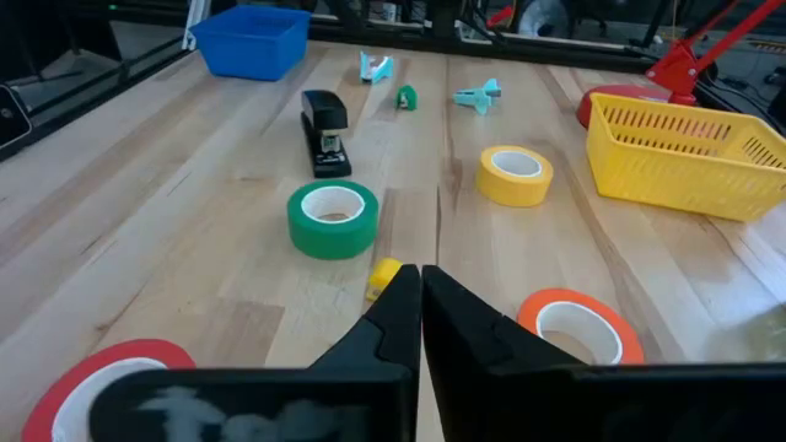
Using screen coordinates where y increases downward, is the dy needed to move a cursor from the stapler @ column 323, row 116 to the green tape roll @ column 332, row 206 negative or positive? Positive
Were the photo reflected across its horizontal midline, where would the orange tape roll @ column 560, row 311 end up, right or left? Right
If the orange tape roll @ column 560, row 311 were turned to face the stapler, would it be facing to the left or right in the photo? Left
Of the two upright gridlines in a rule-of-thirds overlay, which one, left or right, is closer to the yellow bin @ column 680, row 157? Right
